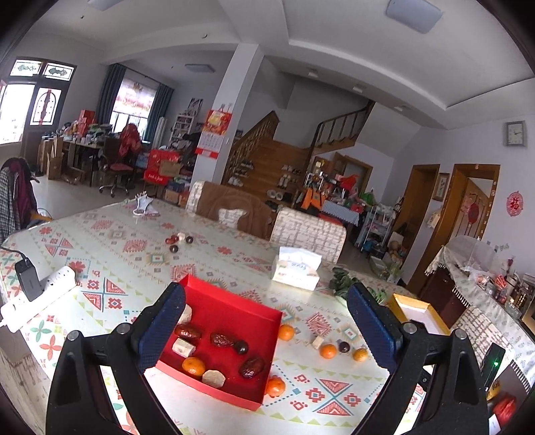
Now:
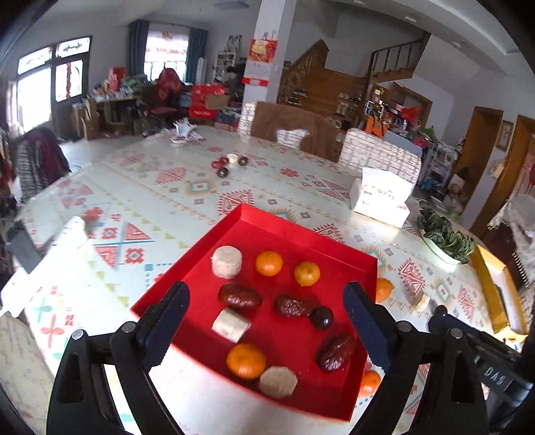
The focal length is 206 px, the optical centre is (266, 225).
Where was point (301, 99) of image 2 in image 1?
[247, 171]
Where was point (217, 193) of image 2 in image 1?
[170, 265]
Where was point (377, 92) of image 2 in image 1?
[318, 164]
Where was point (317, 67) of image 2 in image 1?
[266, 138]
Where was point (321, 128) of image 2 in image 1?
[256, 208]
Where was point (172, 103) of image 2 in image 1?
[129, 161]
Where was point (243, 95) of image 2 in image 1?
[194, 165]
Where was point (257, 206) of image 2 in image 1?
[198, 277]
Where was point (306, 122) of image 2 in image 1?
[244, 203]
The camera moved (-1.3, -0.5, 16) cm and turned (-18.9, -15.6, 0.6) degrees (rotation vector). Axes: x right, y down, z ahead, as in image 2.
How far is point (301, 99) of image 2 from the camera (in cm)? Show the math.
Match in image 1: (247, 171)
Lens distortion: too large to triangulate
Depth by eye ≈ 321.9 cm
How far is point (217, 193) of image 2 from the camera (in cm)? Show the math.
Match in image 1: (170, 265)
Lens distortion: too large to triangulate
Depth by eye ≈ 40.6 cm
